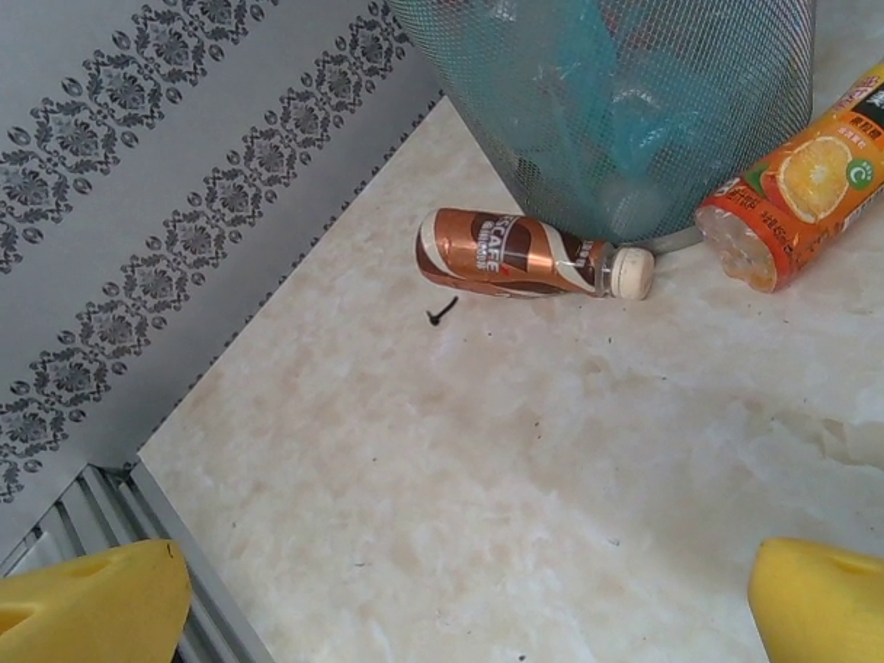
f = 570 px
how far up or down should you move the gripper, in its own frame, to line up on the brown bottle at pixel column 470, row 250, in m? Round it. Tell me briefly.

Move 0.04 meters down.

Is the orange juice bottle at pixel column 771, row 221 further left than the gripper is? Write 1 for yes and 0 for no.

0

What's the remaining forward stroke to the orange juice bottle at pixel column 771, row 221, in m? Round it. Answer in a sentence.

Depth-wise, along the approach, the orange juice bottle at pixel column 771, row 221 lies in front of the fingers by 0.22 meters.

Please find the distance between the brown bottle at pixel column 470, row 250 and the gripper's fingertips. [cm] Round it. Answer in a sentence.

The gap between the jaw tips and the brown bottle at pixel column 470, row 250 is about 32 centimeters.

